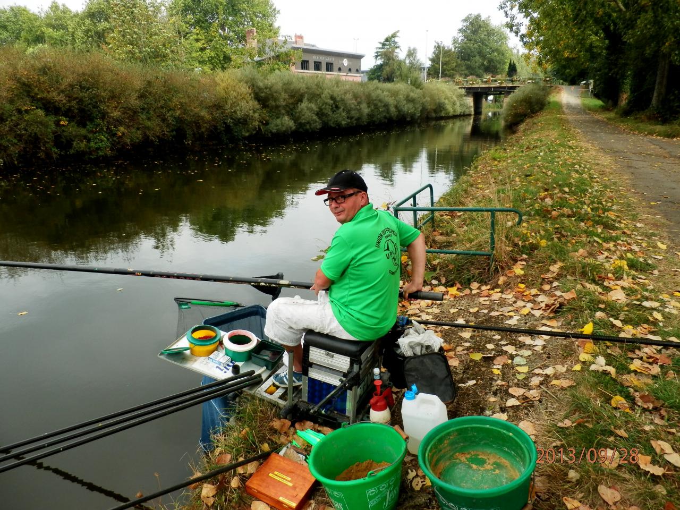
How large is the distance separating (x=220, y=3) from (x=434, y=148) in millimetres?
46572

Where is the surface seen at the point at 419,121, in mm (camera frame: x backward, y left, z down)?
(-47250, -7806, -12993)

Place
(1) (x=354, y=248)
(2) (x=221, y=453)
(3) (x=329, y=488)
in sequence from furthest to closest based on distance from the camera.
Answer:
(2) (x=221, y=453) > (1) (x=354, y=248) > (3) (x=329, y=488)

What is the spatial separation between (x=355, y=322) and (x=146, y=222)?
9.94 m

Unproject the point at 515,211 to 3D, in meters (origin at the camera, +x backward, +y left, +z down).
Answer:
(-5.46, -1.98, -0.49)

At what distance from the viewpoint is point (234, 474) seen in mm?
3287

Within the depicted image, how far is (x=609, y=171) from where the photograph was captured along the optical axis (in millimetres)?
12250

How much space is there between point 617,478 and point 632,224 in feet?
19.2

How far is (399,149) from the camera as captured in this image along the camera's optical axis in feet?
86.7

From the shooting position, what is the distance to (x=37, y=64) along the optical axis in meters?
17.2

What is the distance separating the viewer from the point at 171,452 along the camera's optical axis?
4332 mm

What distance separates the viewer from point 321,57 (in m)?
76.3

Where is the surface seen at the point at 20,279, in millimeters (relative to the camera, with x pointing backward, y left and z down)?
(-8062, 5324, 412)

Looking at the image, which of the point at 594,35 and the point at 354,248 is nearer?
the point at 354,248

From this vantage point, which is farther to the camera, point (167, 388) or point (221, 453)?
point (167, 388)

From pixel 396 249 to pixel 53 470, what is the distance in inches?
138

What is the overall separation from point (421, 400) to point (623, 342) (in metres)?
2.03

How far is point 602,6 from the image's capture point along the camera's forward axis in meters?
21.5

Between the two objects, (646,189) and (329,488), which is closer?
(329,488)

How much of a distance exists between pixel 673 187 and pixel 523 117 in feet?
96.1

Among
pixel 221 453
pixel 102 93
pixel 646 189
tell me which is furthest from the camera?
pixel 102 93

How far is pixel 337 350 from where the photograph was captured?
9.93ft

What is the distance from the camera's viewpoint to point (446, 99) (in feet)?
173
